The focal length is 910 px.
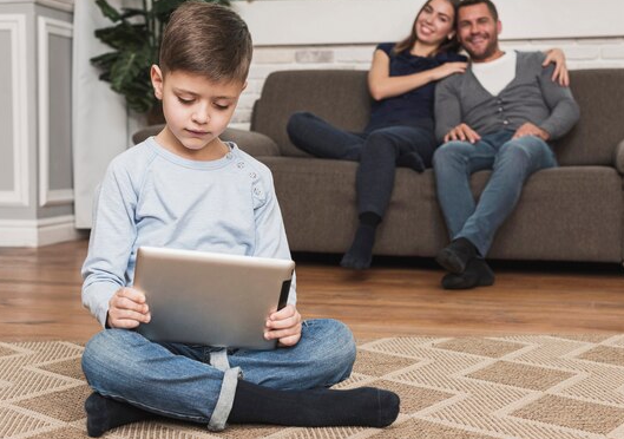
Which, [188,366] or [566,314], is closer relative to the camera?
[188,366]

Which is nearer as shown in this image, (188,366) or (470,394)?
(188,366)

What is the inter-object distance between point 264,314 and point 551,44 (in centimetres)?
279

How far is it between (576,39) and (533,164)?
100cm

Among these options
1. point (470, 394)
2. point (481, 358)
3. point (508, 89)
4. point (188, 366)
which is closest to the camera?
point (188, 366)

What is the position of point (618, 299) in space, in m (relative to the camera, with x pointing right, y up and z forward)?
(0.83, -0.22, 2.46)

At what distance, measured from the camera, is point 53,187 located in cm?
380

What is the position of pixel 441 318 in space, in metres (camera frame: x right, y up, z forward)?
(0.31, -0.23, 2.16)

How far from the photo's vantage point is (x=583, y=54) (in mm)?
3652

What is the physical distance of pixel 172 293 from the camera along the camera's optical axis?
1182mm

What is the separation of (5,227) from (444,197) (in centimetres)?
184

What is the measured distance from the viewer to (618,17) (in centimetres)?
356

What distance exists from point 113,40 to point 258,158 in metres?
1.03

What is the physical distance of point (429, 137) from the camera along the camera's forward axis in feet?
10.4

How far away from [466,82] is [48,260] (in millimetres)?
1605

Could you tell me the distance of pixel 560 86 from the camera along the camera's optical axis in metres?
3.16

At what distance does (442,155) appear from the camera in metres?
2.91

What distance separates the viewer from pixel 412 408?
1353mm

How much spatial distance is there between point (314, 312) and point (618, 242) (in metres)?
1.17

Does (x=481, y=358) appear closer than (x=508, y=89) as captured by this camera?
Yes

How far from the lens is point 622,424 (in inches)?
50.4

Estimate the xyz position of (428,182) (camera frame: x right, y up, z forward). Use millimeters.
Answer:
(383, 122, 2979)

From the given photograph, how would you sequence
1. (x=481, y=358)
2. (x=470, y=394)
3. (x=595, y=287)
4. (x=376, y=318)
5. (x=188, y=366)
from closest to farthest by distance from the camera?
(x=188, y=366), (x=470, y=394), (x=481, y=358), (x=376, y=318), (x=595, y=287)
